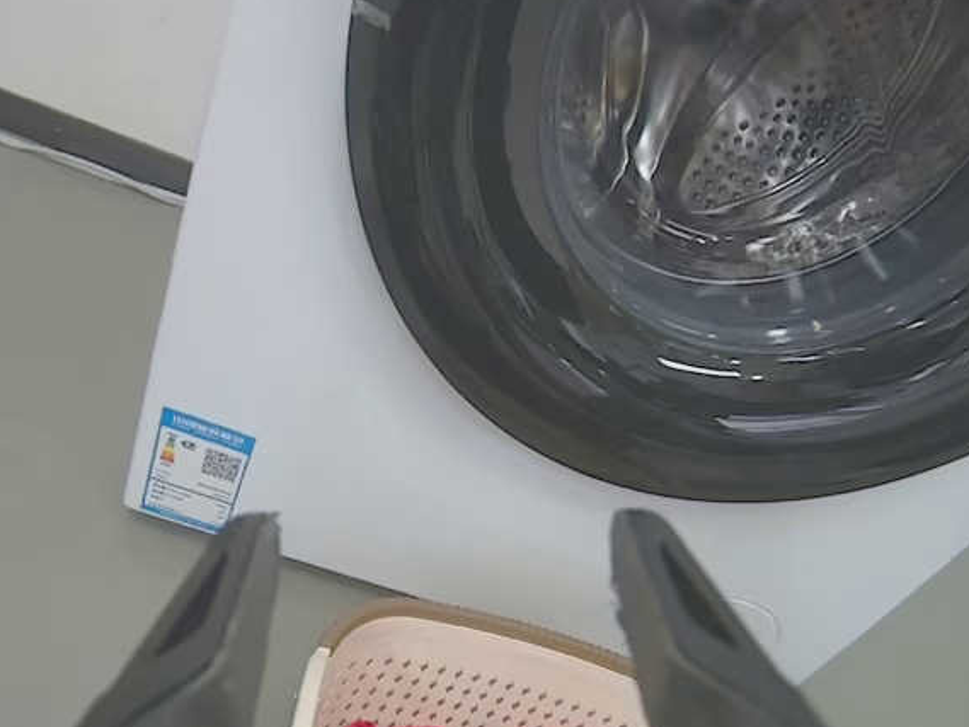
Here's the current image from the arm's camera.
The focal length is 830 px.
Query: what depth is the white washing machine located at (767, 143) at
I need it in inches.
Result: 20.2
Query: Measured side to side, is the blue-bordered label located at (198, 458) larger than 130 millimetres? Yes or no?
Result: No
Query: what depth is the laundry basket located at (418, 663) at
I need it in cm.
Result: 61.1
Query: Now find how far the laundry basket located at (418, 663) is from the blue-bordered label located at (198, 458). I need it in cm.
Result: 25.8
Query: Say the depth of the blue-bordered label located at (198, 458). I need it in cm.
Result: 69.9
